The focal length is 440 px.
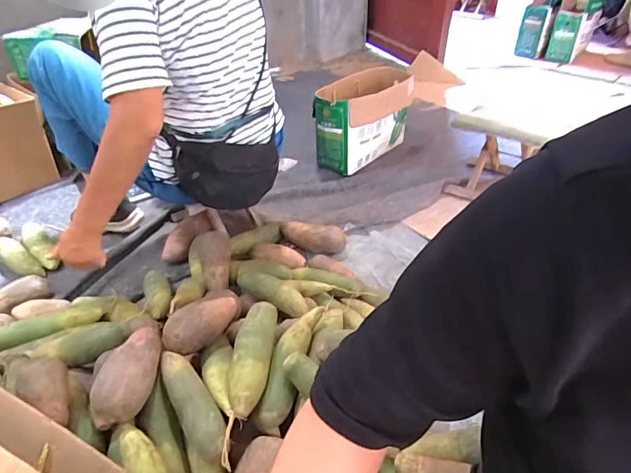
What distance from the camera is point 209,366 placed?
727 millimetres

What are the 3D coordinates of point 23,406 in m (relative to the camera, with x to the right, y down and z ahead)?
(-0.391, 0.229, 0.585)

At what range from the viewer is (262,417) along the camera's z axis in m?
0.653

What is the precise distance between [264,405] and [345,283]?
39.9 cm

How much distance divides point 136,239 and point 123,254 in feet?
0.211

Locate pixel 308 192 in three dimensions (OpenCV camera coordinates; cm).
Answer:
(-2.3, -14.2, 140.6)

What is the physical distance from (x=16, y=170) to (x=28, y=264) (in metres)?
0.491

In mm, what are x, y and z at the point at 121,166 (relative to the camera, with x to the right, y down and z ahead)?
(-332, -120, 748)

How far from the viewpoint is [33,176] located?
146.2 cm

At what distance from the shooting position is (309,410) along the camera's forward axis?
34.4 centimetres

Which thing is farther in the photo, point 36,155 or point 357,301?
point 36,155

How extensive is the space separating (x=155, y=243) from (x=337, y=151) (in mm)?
662

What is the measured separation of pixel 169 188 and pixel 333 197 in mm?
580

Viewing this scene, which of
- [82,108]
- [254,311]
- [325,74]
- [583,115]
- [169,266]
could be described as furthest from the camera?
[325,74]

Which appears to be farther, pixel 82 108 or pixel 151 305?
pixel 82 108

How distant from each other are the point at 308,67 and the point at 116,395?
238.9cm

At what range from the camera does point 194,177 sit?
89.4 centimetres

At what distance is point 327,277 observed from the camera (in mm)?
1029

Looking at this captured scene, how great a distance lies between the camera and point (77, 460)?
0.576 m

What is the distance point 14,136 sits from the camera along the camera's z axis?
53.20 inches

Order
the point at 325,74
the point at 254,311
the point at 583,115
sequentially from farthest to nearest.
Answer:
1. the point at 325,74
2. the point at 583,115
3. the point at 254,311

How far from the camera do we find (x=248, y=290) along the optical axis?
947 millimetres
